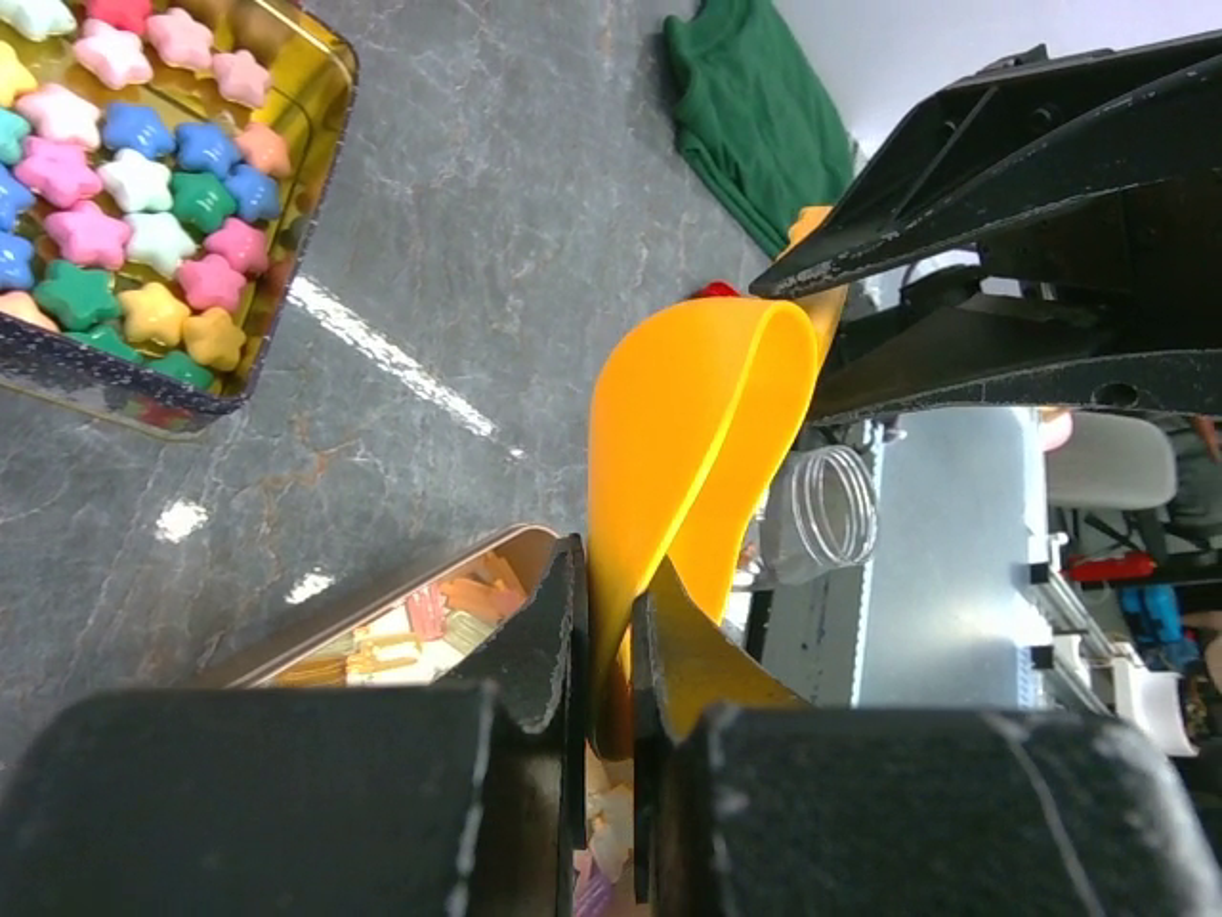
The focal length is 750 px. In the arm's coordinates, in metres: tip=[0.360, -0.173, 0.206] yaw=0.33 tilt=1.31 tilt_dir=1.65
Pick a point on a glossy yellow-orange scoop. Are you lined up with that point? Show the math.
Glossy yellow-orange scoop: at (701, 396)
Going straight down, the gripper lands at: (277, 631)
Offset right in the picture ≈ 0.001 m
Offset up in the picture ≈ 0.026 m
Picture right, in the arm's axes = (cos(yaw), sin(yaw)) = (cos(0.33), sin(0.33)) = (0.946, 0.324)
Picture up, in the arm's axes = (-sin(yaw), cos(yaw)) = (-0.324, 0.946)
Move = offset right * picture right + offset up * picture up = 0.001 * (0.946, 0.324) + 0.026 * (-0.324, 0.946) = (-0.007, 0.025) m
New position = tip + move = (0.360, -0.173) + (-0.007, 0.025) = (0.353, -0.148) m
Distance to move = sqrt((-0.007)^2 + 0.025^2) = 0.026 m
Lined up (within 0.02 m)? 0.026 >= 0.02, so no
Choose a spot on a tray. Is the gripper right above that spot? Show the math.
Tray: at (312, 62)
Going straight down, the gripper lands at: (277, 631)
Offset right in the picture ≈ -0.031 m (measured parallel to the ground, though from here the point appears right of the landing spot)
Offset up in the picture ≈ 0.231 m
Picture right, in the arm's axes = (cos(yaw), sin(yaw)) = (cos(0.33), sin(0.33)) = (0.946, 0.324)
Picture up, in the arm's axes = (-sin(yaw), cos(yaw)) = (-0.324, 0.946)
Move = offset right * picture right + offset up * picture up = -0.031 * (0.946, 0.324) + 0.231 * (-0.324, 0.946) = (-0.104, 0.208) m
New position = tip + move = (0.360, -0.173) + (-0.104, 0.208) = (0.256, 0.035) m
Distance to move = sqrt((-0.104)^2 + 0.208^2) = 0.233 m
Lined up (within 0.02 m)? 0.233 >= 0.02, so no
